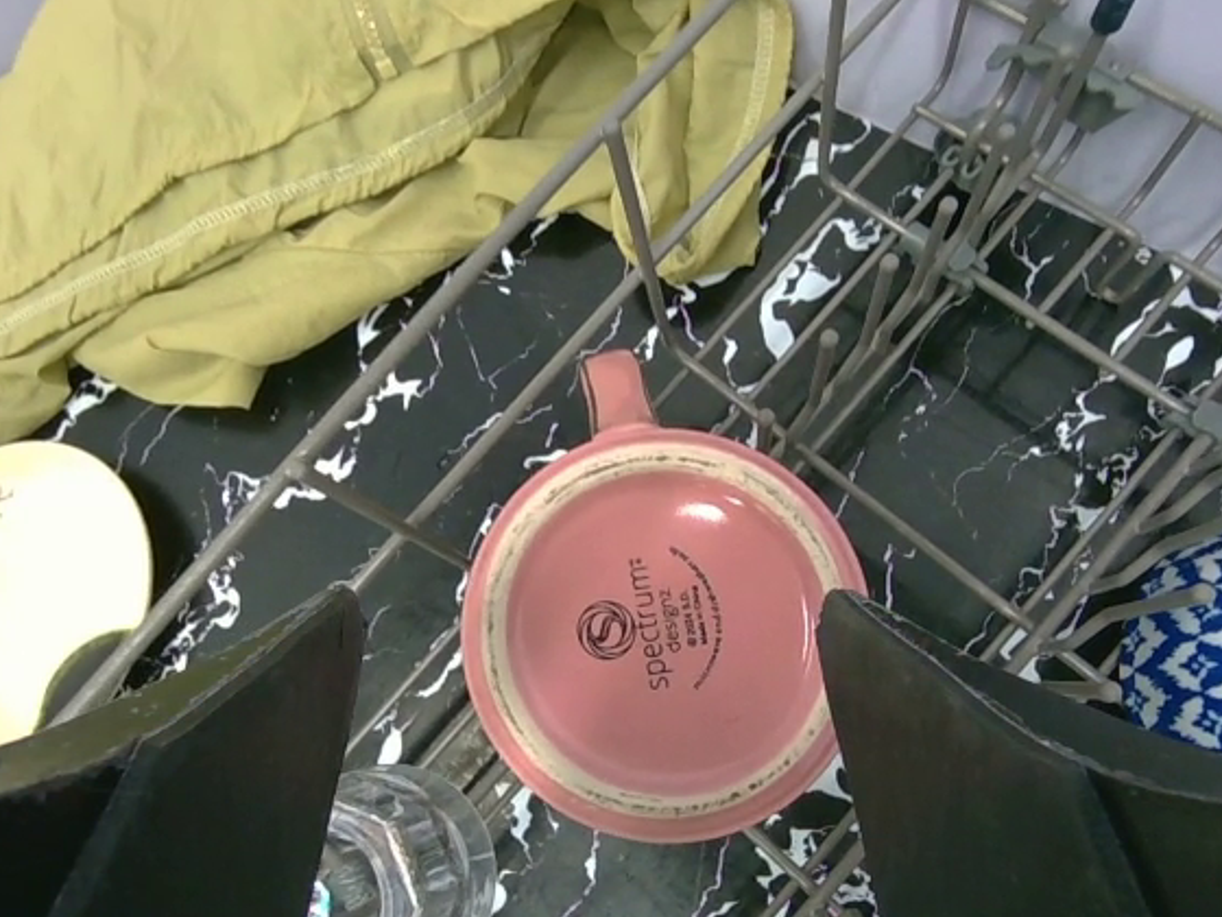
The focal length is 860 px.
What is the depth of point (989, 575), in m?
0.314
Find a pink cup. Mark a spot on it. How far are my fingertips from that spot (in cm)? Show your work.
Where the fingertips would meet: pixel (585, 610), depth ≈ 14.9 cm
Pink cup: pixel (653, 577), depth ≈ 17.9 cm
Ahead = object depth − fingertip depth = 17.9 − 14.9 = 3.0 cm
Right of the fingertips ≈ 1.4 cm
Down from the fingertips ≈ -0.3 cm
Total distance = √(ahead² + right² + down²) = √(3.0² + 1.4² + (-0.3)²) = 3.3 cm
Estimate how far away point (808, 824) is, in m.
0.304
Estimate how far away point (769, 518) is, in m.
0.175
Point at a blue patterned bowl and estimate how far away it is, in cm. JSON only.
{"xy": [1201, 669], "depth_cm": 22.8}
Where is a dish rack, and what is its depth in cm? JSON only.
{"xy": [1214, 457], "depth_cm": 25.0}
